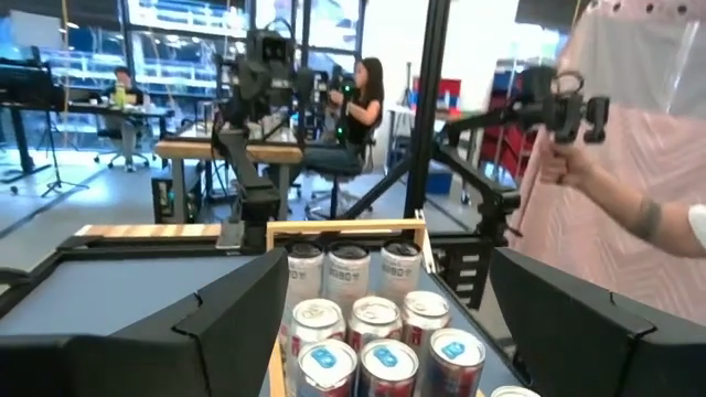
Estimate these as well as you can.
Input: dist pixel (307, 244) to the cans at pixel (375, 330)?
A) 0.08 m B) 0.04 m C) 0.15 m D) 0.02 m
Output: C
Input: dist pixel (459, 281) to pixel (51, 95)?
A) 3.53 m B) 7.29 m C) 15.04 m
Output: A
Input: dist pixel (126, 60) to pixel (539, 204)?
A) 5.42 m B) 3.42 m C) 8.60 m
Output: B
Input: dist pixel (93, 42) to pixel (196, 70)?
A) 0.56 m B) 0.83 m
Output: B
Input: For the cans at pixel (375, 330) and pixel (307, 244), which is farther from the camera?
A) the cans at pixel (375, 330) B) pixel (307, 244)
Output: B
